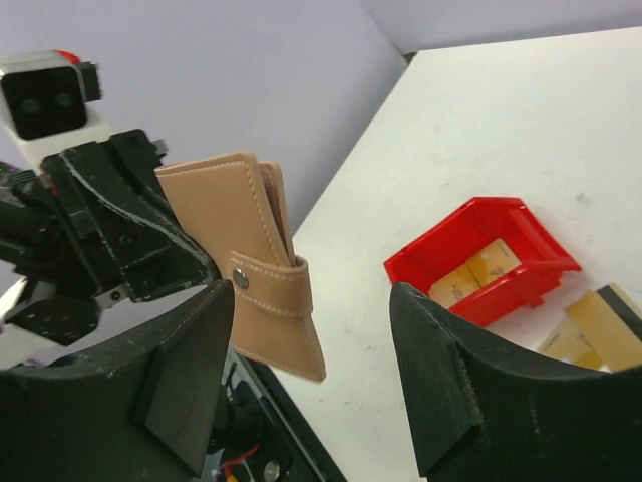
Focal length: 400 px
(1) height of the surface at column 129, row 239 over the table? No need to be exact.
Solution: 15in
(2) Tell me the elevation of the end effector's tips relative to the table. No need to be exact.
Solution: 14in
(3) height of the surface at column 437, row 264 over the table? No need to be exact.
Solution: 1in
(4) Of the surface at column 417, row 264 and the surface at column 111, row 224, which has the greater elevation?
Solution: The surface at column 111, row 224
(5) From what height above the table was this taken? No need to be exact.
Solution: 17in
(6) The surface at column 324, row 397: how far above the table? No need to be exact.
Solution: 0in
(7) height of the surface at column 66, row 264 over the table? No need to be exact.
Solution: 16in
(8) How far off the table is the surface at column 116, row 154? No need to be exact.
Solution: 16in
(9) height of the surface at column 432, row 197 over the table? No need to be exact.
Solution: 0in
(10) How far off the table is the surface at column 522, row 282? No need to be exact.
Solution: 2in
